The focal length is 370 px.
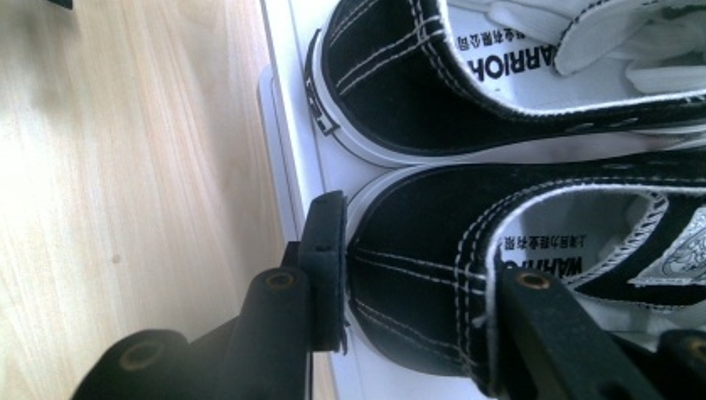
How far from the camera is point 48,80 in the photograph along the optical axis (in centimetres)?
26.4

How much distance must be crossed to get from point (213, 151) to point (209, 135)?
0.012 m

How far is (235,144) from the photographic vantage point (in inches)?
11.60

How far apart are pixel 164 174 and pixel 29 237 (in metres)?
0.100

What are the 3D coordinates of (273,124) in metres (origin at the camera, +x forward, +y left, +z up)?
(0.297, 0.064, 0.061)

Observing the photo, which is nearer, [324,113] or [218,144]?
[324,113]

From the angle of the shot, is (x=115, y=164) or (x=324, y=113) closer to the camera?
(x=324, y=113)

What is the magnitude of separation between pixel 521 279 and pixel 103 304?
0.302 meters

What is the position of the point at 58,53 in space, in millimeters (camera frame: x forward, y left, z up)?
(266, 216, 107)

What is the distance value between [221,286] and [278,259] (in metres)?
0.049

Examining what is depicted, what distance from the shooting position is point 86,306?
269 mm

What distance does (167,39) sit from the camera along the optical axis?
11.17 inches

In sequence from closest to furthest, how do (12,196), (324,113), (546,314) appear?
(546,314)
(324,113)
(12,196)

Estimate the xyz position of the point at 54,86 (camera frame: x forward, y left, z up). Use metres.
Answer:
(0.265, 0.218, 0.083)

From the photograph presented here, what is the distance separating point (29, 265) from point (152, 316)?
0.091 metres

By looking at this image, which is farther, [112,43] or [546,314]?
[112,43]

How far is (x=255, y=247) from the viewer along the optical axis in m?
0.298

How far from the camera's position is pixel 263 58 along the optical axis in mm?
300

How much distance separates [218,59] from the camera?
0.958 feet

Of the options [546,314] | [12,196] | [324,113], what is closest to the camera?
[546,314]

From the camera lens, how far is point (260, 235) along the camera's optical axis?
11.77 inches

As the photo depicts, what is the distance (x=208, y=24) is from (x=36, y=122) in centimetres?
14.4

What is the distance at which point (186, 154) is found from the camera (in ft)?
0.939
